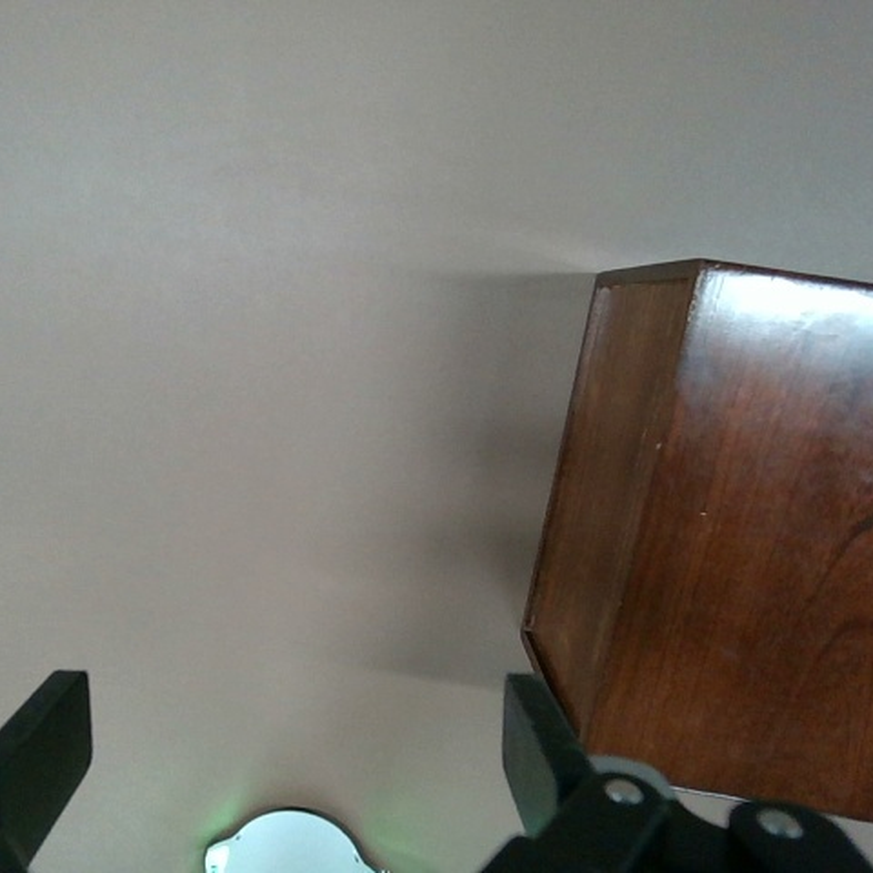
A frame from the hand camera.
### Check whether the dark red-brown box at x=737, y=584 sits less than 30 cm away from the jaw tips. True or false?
False.

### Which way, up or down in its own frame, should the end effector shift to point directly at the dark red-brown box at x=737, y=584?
Down.

